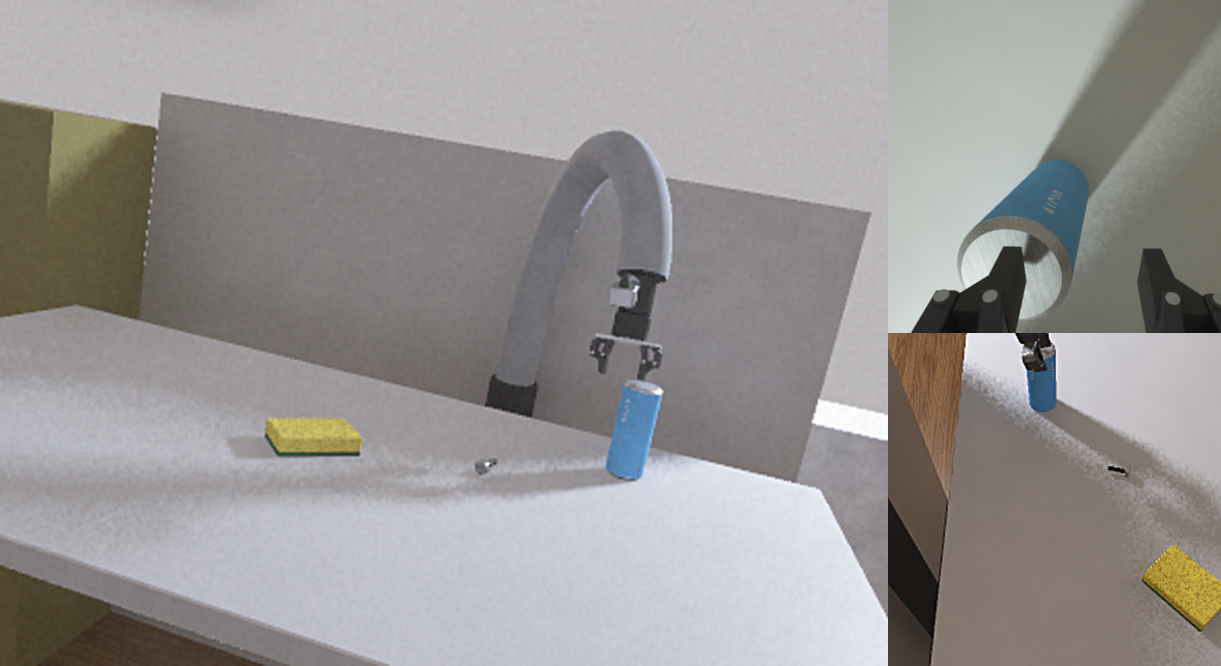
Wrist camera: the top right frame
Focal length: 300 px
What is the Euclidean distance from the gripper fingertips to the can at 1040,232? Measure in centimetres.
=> 2.3
